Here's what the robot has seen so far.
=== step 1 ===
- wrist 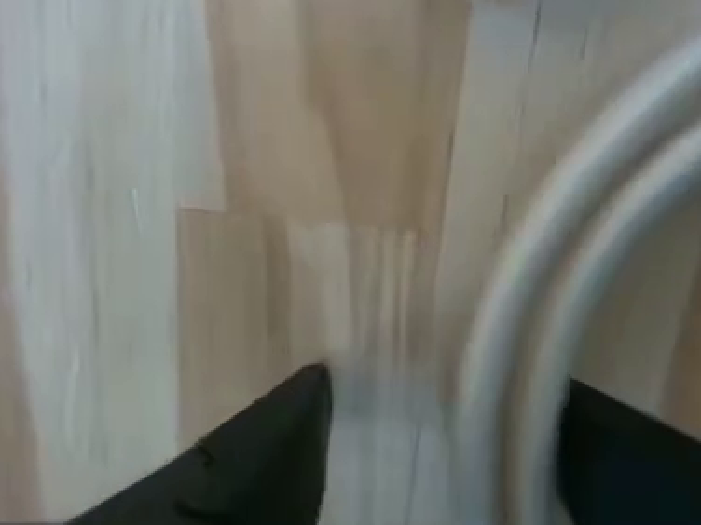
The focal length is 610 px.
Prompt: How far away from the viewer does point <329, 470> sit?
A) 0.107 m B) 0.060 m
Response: A

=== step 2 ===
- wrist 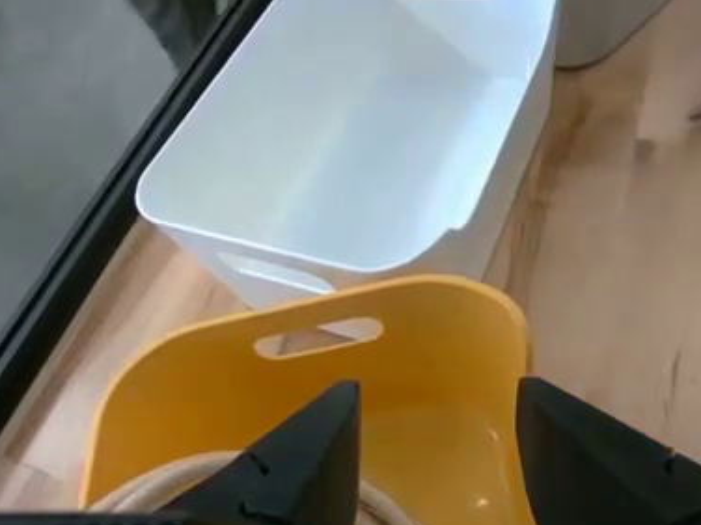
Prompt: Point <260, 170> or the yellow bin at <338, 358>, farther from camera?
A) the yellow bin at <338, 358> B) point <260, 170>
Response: B

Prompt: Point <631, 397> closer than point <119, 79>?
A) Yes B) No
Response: A

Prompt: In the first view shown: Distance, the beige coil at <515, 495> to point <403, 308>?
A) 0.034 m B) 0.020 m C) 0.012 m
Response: A

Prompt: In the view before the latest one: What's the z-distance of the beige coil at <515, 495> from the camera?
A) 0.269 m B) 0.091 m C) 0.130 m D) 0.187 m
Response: B

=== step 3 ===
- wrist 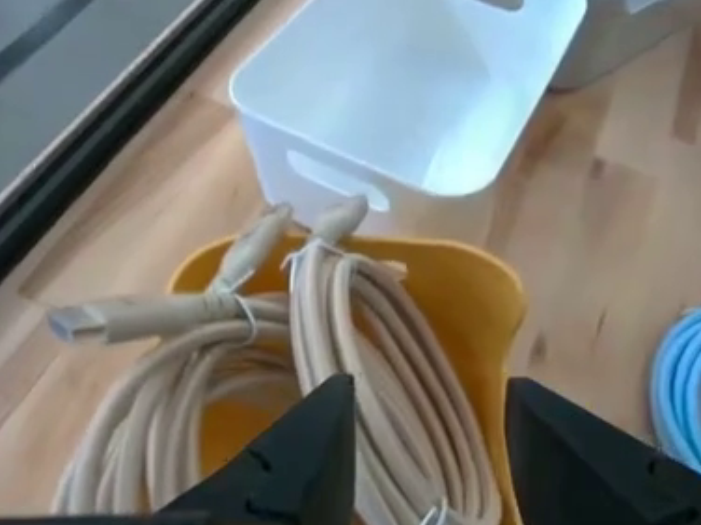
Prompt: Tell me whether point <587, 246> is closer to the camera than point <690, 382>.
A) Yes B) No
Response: B

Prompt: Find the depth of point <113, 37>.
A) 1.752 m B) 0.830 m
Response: A

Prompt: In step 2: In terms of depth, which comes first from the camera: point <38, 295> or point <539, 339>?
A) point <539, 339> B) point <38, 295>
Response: A

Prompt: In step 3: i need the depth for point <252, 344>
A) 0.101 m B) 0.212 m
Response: B

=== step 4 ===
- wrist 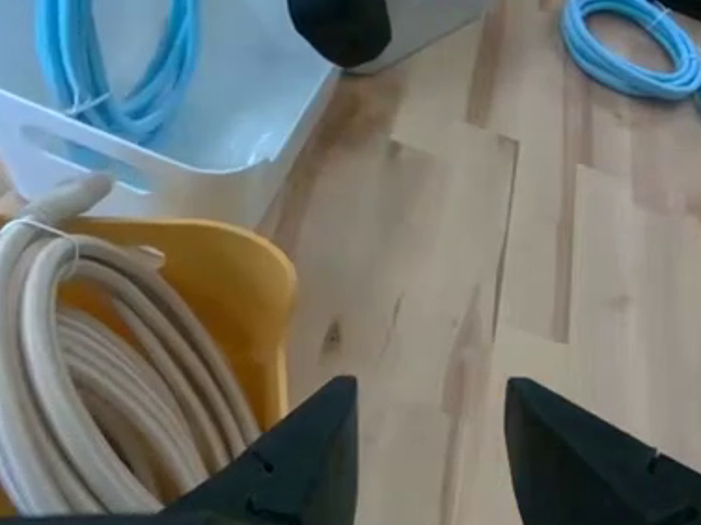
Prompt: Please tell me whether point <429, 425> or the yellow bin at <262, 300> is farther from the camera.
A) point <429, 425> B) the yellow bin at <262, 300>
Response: A

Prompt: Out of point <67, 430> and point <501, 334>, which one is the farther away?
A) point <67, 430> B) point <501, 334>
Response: B

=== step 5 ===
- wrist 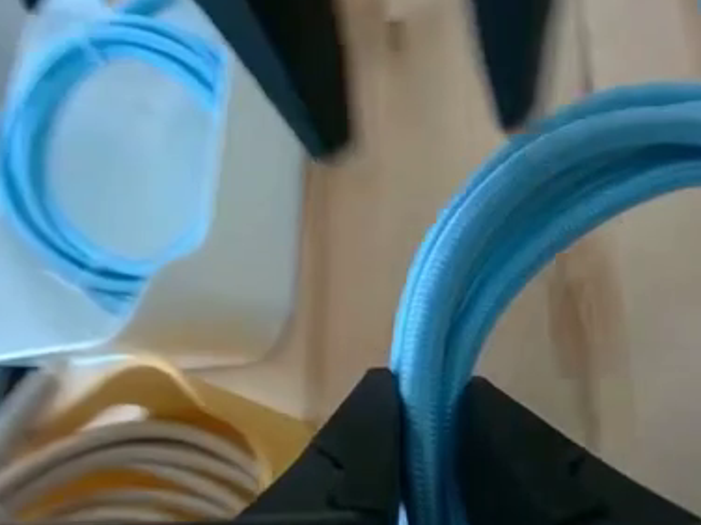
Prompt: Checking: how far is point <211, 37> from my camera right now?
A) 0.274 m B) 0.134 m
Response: A

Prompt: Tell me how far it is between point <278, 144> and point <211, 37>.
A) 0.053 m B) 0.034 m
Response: A

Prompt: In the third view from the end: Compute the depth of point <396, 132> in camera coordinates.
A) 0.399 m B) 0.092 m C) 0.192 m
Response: A

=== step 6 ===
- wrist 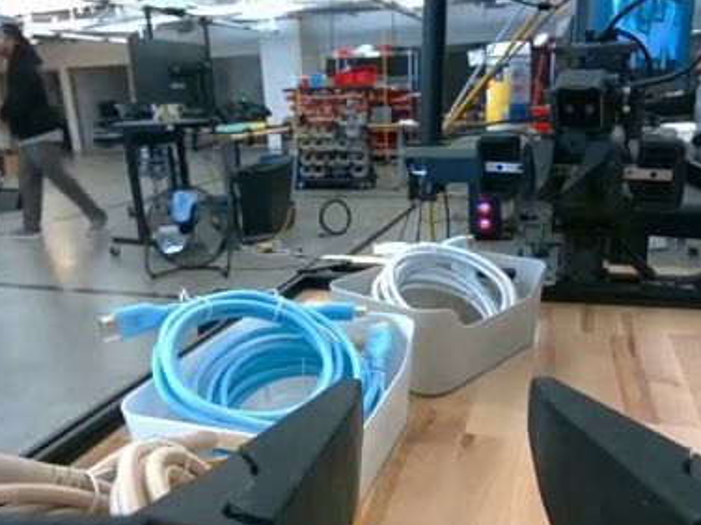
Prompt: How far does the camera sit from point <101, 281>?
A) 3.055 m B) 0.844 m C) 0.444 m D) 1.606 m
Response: A

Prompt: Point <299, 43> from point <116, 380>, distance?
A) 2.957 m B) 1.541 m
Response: A

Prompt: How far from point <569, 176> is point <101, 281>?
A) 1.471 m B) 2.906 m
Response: B

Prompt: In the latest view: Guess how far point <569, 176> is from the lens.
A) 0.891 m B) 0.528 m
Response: B

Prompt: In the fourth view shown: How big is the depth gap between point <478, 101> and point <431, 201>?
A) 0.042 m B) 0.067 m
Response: B

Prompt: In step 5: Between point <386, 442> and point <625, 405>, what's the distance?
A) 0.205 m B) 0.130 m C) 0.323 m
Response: B

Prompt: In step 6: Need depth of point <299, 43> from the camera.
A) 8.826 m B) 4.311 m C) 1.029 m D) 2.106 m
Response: B

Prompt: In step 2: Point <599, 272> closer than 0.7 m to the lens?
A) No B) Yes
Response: B

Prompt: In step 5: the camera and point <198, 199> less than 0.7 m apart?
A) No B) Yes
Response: B

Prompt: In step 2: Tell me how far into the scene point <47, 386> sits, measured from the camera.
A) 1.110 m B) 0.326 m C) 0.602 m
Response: B

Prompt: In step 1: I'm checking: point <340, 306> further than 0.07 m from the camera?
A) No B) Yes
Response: B

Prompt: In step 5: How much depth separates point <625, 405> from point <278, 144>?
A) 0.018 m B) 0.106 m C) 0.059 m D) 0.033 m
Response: B

